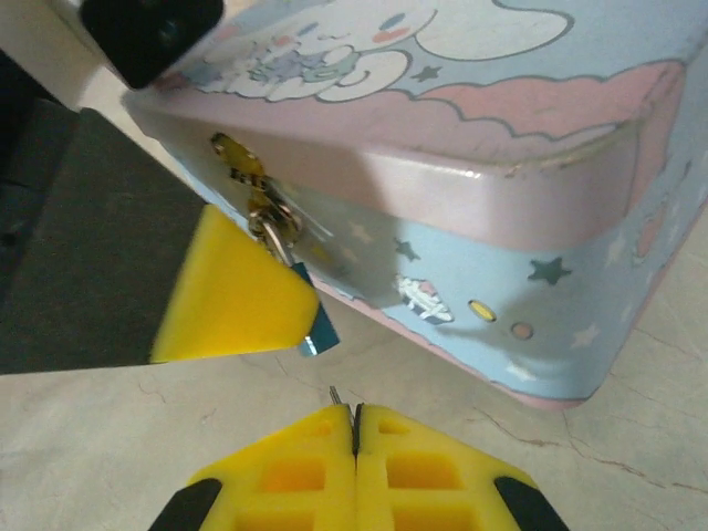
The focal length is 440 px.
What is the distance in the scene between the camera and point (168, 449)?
22.9 centimetres

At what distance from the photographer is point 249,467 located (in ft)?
0.222

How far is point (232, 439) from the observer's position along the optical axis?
21.0cm

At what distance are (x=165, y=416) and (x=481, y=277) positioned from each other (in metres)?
0.221

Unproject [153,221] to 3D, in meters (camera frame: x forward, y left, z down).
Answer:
(0.091, 0.041, -0.010)

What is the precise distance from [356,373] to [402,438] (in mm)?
114

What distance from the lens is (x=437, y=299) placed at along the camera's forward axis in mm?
95

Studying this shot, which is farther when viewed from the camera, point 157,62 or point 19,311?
point 157,62

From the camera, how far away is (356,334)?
19.6 centimetres

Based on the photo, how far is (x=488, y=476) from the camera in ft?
0.210

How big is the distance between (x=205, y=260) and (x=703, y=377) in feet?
0.471

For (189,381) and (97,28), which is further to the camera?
(189,381)

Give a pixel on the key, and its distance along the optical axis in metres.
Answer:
[334, 394], 0.188 metres

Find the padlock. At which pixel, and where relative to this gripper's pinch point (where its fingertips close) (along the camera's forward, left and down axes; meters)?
(319, 335), offset (0.023, 0.009, -0.017)

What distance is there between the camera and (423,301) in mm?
101

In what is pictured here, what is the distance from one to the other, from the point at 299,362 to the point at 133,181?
0.439ft

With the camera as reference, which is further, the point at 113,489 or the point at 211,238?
the point at 113,489

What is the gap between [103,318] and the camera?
8.8cm

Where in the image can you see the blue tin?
(476,188)

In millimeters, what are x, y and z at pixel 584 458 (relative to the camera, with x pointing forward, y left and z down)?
(134, -73, 60)
